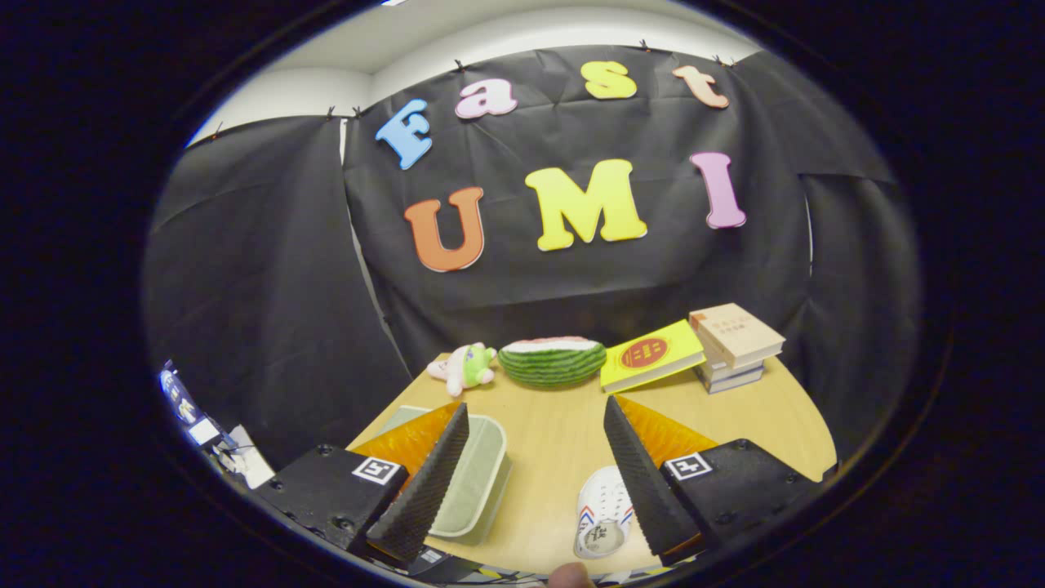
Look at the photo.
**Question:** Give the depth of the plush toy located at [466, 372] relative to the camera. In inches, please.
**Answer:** approx. 29.0 in

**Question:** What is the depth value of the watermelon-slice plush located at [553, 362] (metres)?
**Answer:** approx. 0.660 m

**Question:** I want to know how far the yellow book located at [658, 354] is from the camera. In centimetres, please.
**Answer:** approx. 62.0 cm

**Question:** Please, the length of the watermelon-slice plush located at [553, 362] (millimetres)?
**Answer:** approx. 283 mm

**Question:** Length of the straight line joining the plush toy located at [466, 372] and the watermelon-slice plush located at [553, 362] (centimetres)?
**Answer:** approx. 26.1 cm

